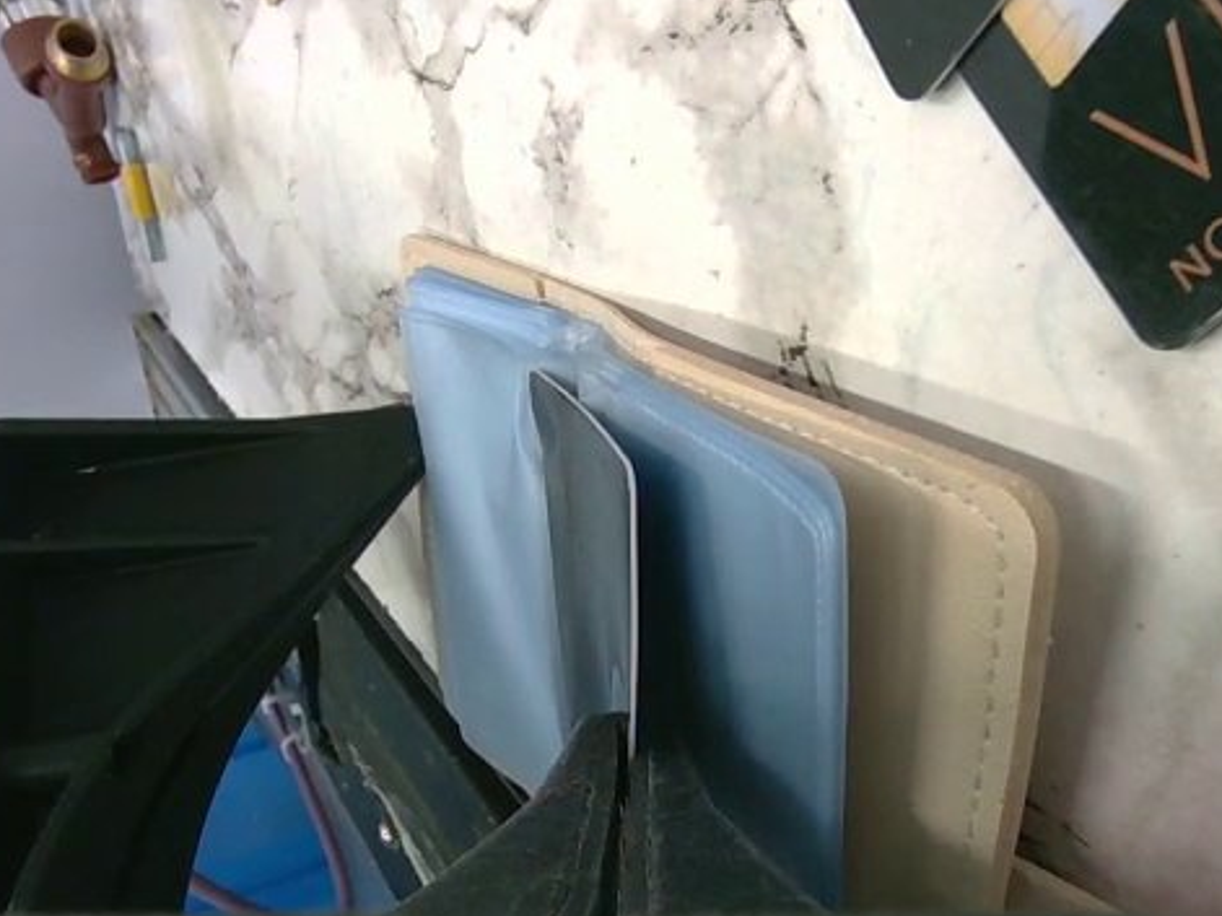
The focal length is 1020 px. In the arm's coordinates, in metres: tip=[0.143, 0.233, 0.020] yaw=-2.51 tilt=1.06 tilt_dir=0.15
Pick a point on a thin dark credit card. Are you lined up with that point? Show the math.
Thin dark credit card: at (1199, 125)
Spot straight below the gripper: (700, 717)
Offset right in the image ≈ 0.065 m
Offset up in the image ≈ 0.082 m
Image right, in the arm's axes = (cos(yaw), sin(yaw)) = (cos(-2.51), sin(-2.51)) = (-0.807, -0.590)
Image up, in the arm's axes = (-sin(yaw), cos(yaw)) = (0.590, -0.807)
Move = offset right × image right + offset up × image up = 0.065 × (-0.807, -0.590) + 0.082 × (0.590, -0.807) = (-0.004, -0.105) m
New position = tip + move = (0.143, 0.233) + (-0.004, -0.105) = (0.139, 0.128) m
Distance to move = √((-0.004)² + (-0.105)²) = 0.105 m
Lined up (within 0.02 m)? 0.105 ≥ 0.02, so no
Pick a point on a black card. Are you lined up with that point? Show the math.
Black card: at (922, 22)
Spot straight below the gripper: (700, 717)
Offset right in the image ≈ 0.039 m
Offset up in the image ≈ 0.090 m
Image right, in the arm's axes = (cos(yaw), sin(yaw)) = (cos(-2.51), sin(-2.51)) = (-0.807, -0.590)
Image up, in the arm's axes = (-sin(yaw), cos(yaw)) = (0.590, -0.807)
Move = offset right × image right + offset up × image up = 0.039 × (-0.807, -0.590) + 0.090 × (0.590, -0.807) = (0.022, -0.096) m
New position = tip + move = (0.143, 0.233) + (0.022, -0.096) = (0.165, 0.137) m
Distance to move = √(0.022² + (-0.096)²) = 0.098 m
Lined up (within 0.02 m)? 0.098 ≥ 0.02, so no
